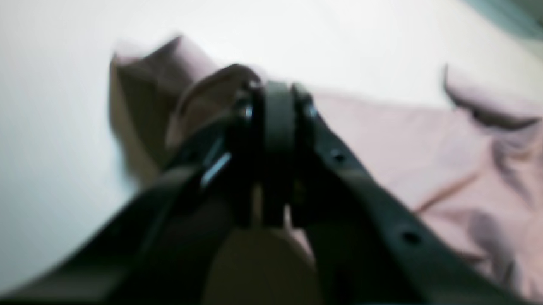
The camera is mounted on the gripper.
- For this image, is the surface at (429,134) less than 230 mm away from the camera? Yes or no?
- no
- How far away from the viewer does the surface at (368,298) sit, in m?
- 0.069 m
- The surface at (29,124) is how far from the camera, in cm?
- 25.1 cm
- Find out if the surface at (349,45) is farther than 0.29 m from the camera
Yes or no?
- yes
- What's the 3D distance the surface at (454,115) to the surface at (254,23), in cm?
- 29.7 cm
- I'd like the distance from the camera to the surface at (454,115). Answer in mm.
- 466 mm
